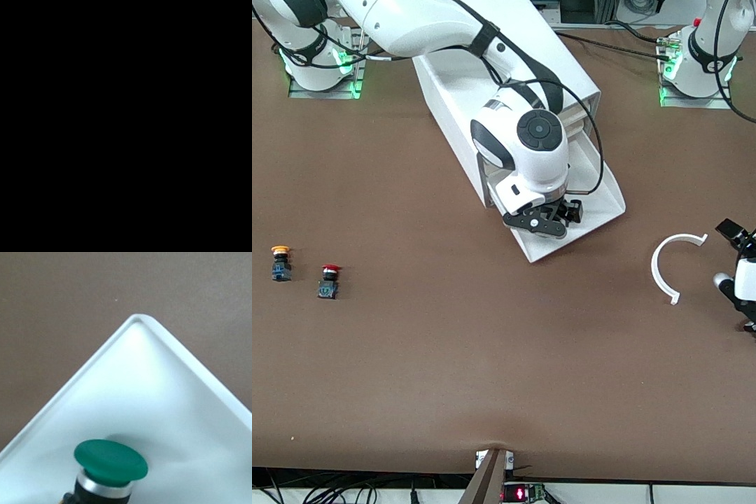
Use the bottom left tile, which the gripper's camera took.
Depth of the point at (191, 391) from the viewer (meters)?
0.21 m
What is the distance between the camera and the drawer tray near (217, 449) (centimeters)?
22 cm
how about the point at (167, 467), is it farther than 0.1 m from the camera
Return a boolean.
true
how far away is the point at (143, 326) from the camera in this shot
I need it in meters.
0.20 m
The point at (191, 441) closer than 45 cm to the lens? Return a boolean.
true
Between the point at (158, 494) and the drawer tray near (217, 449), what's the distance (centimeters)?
5 cm
